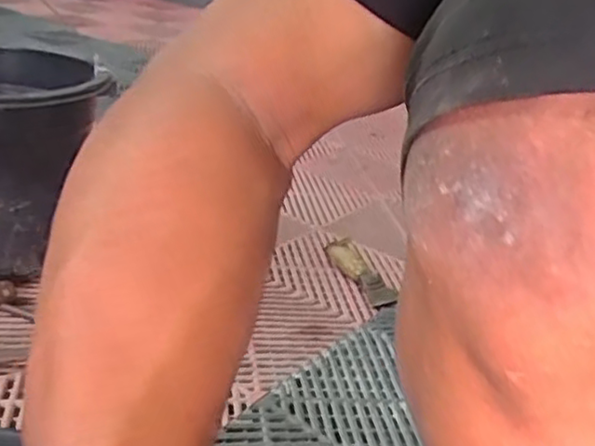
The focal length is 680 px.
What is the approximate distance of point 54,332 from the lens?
0.662 ft

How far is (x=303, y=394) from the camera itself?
70.0 cm

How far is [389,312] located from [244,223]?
26.31 inches

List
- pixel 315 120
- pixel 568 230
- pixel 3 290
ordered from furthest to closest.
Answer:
pixel 3 290, pixel 315 120, pixel 568 230

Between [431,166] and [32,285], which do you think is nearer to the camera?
[431,166]

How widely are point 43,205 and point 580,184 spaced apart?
76.7 cm

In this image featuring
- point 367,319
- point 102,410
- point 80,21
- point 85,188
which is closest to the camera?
point 102,410

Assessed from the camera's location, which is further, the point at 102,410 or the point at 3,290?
the point at 3,290

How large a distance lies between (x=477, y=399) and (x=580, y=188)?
0.231ft

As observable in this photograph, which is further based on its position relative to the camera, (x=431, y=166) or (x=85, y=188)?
(x=85, y=188)

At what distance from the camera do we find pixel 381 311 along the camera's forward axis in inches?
34.51

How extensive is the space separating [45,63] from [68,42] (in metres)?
1.812

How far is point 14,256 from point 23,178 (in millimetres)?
94

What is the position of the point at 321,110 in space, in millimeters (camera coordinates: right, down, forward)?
(9, -41, 248)

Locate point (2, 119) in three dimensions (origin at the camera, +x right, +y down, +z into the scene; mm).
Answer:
(-311, -108, 728)

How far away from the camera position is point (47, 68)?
3.131 ft

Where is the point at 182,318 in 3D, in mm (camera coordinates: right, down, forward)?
(-35, 30, 208)

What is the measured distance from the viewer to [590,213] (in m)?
0.121

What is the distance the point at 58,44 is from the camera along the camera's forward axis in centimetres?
264.5

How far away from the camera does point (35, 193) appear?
2.608ft

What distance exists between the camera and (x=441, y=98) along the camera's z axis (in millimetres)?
143

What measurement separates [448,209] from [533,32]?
0.127 feet

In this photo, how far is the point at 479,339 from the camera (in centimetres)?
15.0
